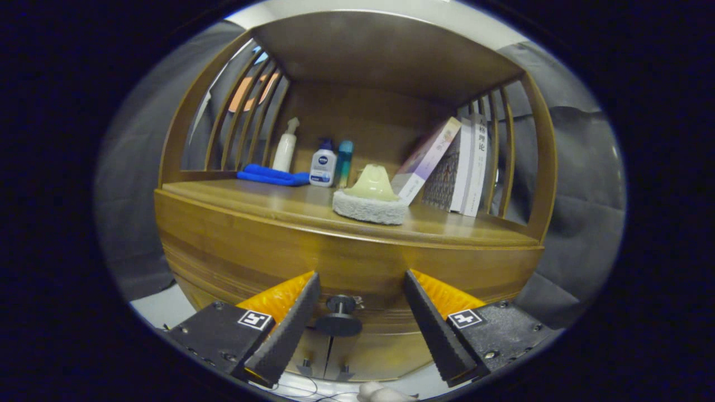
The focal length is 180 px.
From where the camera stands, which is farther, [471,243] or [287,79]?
[287,79]

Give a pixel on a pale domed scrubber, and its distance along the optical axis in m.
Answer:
(371, 196), 0.163 m

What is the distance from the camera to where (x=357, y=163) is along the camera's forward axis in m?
0.47

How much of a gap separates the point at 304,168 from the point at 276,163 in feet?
0.28

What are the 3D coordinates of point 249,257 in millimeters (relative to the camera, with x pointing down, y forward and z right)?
(57, 134, -104)

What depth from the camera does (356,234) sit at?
142mm

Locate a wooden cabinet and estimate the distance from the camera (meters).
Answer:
(246,245), 0.132 meters

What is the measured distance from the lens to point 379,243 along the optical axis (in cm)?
13.6

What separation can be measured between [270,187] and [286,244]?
184mm

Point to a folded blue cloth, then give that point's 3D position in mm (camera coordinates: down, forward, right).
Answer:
(271, 175), at (-65, 324, -182)

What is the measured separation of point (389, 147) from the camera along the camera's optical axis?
1.531 ft

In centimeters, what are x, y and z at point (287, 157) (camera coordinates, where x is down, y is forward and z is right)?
(-13.6, 41.4, -18.9)

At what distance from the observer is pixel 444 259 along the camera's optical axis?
0.463ft

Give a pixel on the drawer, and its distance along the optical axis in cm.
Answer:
[357, 279], 14.0 cm

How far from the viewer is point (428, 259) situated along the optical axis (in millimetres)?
140

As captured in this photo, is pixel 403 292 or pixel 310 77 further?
pixel 310 77

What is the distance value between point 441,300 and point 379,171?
14.6 cm

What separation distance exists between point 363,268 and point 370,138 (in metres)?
0.42

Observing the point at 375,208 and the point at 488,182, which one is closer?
the point at 375,208

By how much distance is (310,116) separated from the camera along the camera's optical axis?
43.7 centimetres

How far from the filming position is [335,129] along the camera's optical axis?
0.45m

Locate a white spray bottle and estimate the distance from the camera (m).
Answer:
(286, 148), 0.406 m

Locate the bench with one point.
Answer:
(279, 204)
